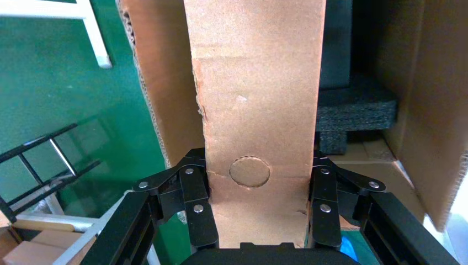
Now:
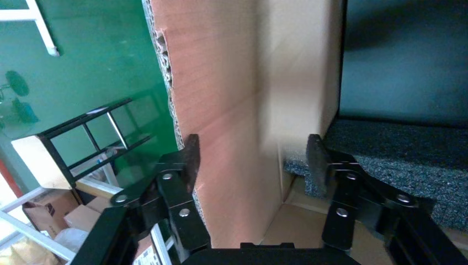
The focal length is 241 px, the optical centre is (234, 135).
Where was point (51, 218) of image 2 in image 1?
out of view
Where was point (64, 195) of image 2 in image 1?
[2, 237]
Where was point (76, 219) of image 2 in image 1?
[19, 257]
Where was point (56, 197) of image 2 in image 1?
out of view
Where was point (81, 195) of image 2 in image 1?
[21, 234]
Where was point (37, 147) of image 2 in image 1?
out of view
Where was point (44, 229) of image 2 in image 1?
out of view
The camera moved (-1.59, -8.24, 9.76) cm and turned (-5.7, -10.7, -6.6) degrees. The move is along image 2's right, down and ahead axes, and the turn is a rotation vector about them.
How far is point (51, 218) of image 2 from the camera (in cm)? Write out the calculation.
Same point in image 1: out of view, so can't triangulate
Depth: about 123.0 cm
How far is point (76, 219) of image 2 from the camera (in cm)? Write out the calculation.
Same point in image 1: (19, 257)
Lens distortion: small
Corrected for the turn = (19, 257) rotated by (5.7, 10.7, 6.6) degrees = (86, 196)
Disparity in y = 196 - 219 = -23 px
Pixels from centre = 196 - 135 = 61 px
Depth = (focal length * move down - pixels from centre * move ahead) / disparity = (241 * (-8.24) - 61 * 9.76) / (-23) = (-1985.84 - 595.36) / (-23) = -2581.2 / (-23) = 112.2 cm
